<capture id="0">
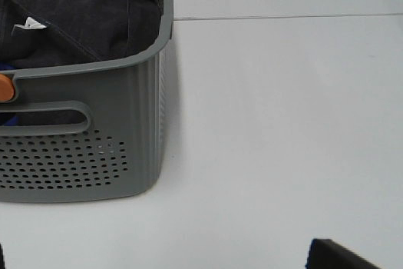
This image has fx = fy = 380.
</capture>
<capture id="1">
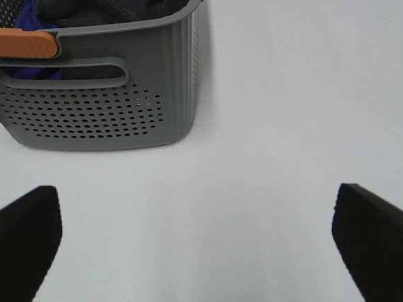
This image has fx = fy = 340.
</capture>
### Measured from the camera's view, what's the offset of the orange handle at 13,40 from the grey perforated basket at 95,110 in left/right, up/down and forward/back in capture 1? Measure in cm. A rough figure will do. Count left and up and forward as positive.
[4, 5, -8]

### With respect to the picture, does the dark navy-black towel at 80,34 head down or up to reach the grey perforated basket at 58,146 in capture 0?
down

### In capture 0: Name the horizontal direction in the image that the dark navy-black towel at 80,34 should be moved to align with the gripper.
right

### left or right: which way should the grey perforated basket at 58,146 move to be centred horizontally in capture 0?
right

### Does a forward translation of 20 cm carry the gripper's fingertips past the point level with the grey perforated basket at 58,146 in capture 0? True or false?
false

